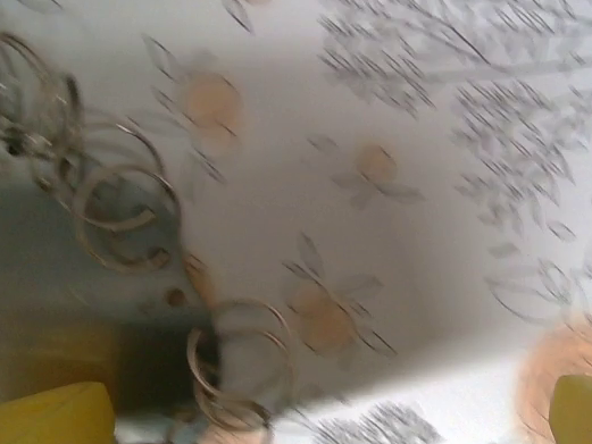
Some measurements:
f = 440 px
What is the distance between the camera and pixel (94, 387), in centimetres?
9.1cm

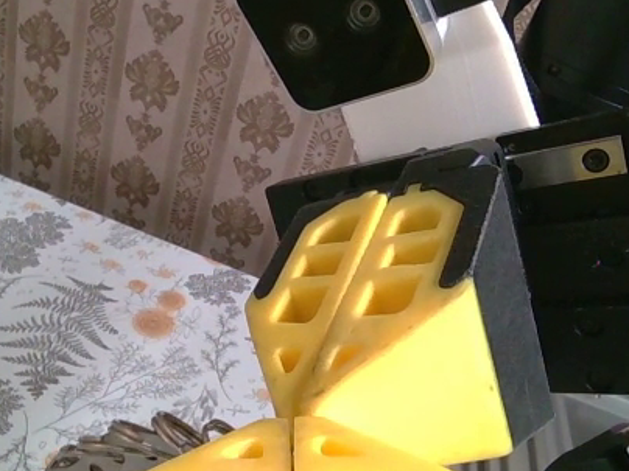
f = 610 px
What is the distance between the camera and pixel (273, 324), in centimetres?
12.2cm

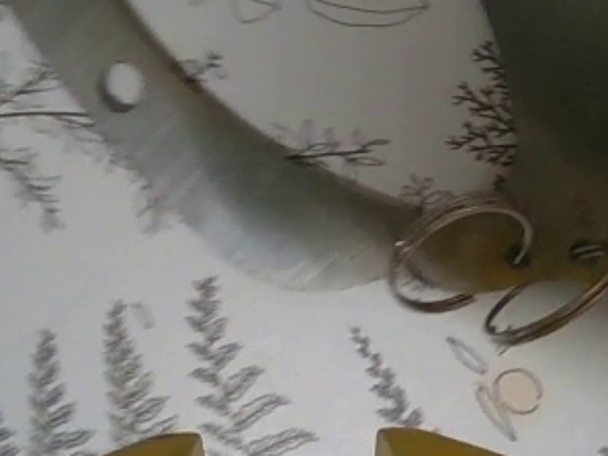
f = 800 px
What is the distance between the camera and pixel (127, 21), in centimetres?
14.3cm

